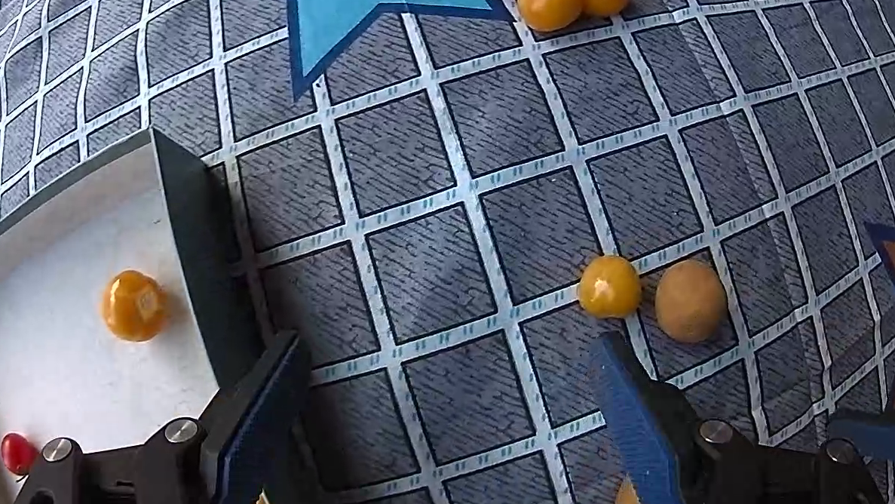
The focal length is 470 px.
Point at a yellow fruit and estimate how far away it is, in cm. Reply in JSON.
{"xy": [609, 286], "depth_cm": 13.4}
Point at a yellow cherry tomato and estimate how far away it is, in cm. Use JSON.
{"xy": [550, 3], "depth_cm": 15.2}
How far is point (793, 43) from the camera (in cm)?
16.6
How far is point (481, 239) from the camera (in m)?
0.152
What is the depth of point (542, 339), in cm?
14.6
